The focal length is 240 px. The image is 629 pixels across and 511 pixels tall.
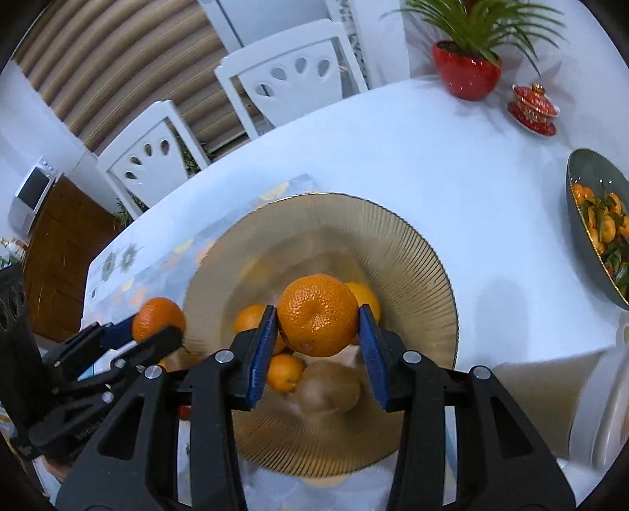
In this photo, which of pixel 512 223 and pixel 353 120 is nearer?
pixel 512 223

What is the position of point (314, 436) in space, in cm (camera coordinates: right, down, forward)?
(0.0, 17.8, 18.8)

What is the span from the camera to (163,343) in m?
0.118

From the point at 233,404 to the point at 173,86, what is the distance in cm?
177.5

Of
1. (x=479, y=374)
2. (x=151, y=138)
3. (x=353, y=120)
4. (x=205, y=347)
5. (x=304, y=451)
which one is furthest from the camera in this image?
(x=151, y=138)

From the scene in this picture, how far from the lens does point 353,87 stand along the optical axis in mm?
571

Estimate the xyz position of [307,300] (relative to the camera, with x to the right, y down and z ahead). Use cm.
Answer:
(-0.3, 2.2, 11.0)

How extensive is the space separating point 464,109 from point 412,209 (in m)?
0.289

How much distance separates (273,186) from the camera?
1.271ft

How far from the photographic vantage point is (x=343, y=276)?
0.272 meters

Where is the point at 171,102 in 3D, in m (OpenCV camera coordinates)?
(-0.406, -0.425, 0.500)

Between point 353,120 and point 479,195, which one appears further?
point 353,120

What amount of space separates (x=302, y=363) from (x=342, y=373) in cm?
4.9

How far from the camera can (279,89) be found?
0.548 m

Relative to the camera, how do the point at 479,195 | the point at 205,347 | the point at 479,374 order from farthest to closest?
the point at 479,195, the point at 205,347, the point at 479,374

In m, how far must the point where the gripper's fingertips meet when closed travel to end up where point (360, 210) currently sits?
0.133

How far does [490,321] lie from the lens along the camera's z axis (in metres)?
0.208

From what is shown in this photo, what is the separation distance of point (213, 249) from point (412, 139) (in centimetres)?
34.5

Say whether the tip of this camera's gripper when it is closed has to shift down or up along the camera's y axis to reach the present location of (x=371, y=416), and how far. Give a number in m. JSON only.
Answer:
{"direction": "down", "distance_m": 0.116}

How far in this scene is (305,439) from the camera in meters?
0.184

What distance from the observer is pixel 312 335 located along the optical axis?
105 millimetres

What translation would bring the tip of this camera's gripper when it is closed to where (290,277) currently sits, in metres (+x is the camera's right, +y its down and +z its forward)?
(-0.030, -0.008, 0.160)

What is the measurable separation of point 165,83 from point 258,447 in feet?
5.888

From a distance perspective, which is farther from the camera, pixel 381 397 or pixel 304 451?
pixel 304 451

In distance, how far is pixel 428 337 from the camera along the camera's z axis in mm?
183

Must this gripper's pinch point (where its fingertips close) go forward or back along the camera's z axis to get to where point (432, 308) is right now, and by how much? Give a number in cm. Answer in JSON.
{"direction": "forward", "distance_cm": 5.5}

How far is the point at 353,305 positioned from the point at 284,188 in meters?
0.296
